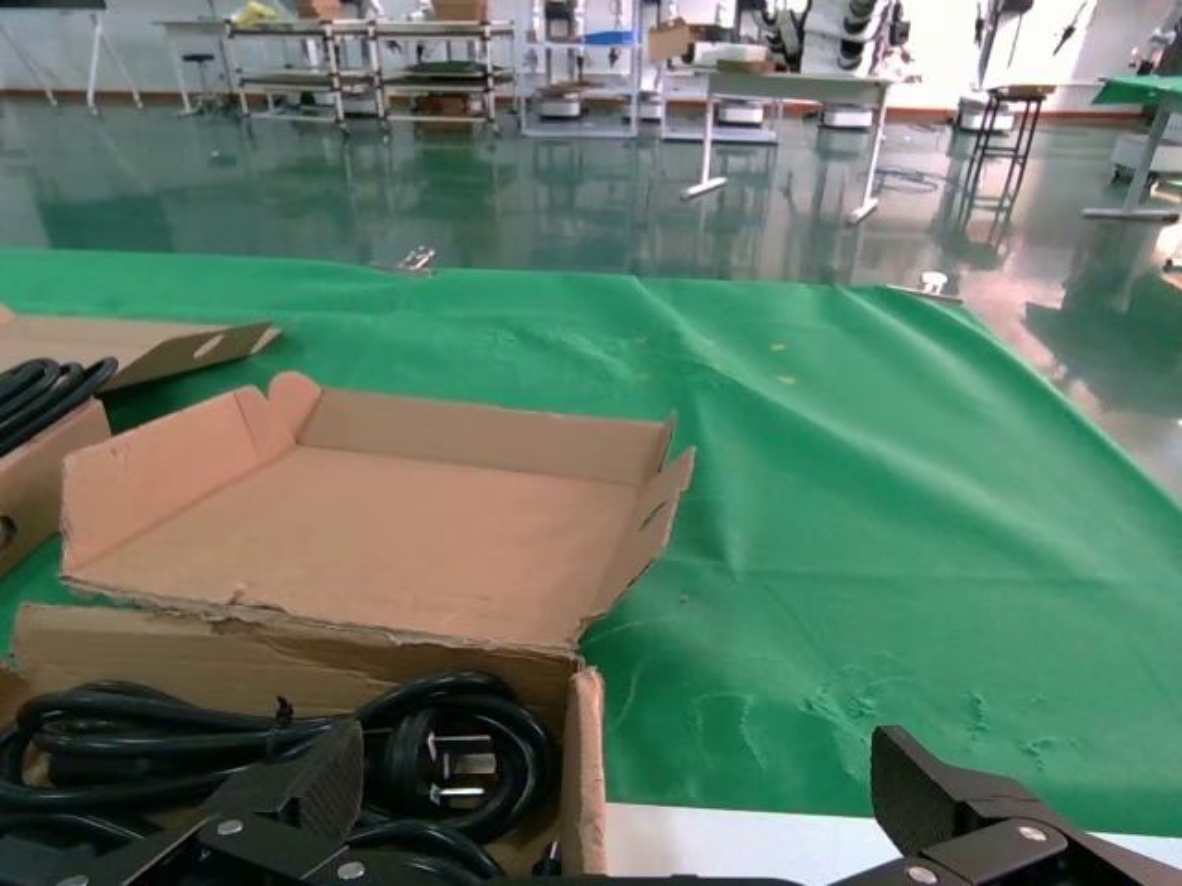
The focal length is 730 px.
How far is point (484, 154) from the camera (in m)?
4.291
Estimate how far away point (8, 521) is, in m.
0.352
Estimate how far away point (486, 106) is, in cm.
467.9
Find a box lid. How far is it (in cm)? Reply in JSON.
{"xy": [399, 515], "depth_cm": 37.3}
